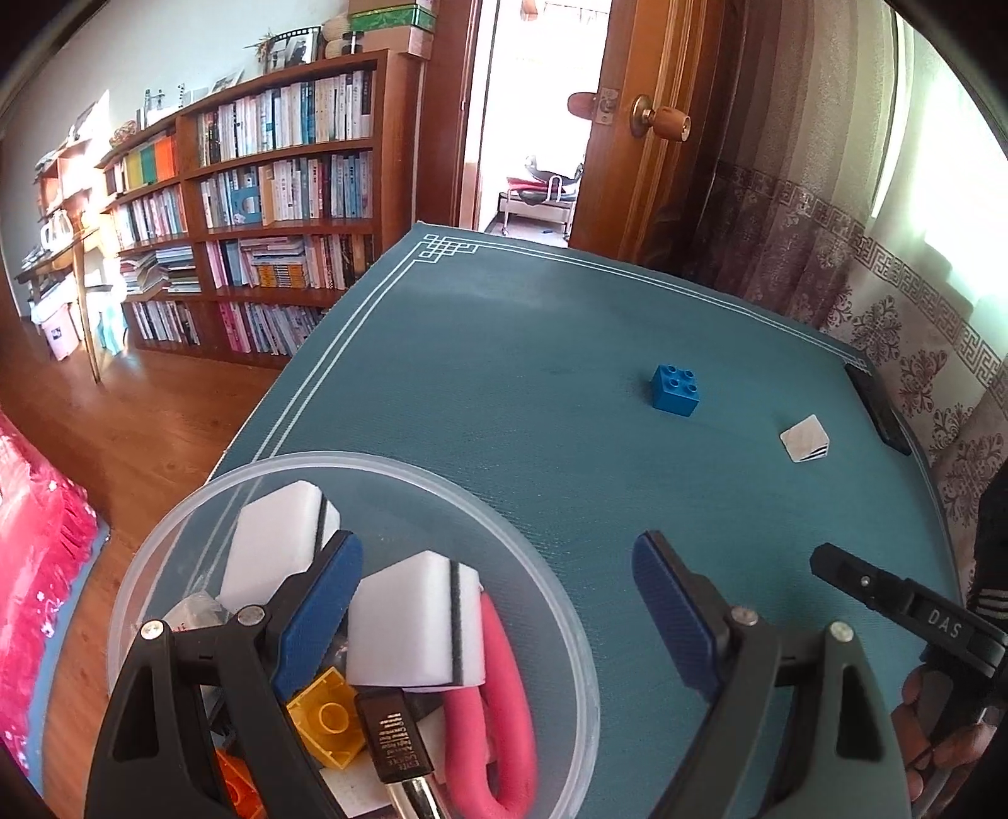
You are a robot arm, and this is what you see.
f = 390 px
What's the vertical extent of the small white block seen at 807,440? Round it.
About 3cm
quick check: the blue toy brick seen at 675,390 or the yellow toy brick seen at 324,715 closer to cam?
The yellow toy brick
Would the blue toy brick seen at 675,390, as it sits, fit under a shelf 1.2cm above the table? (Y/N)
N
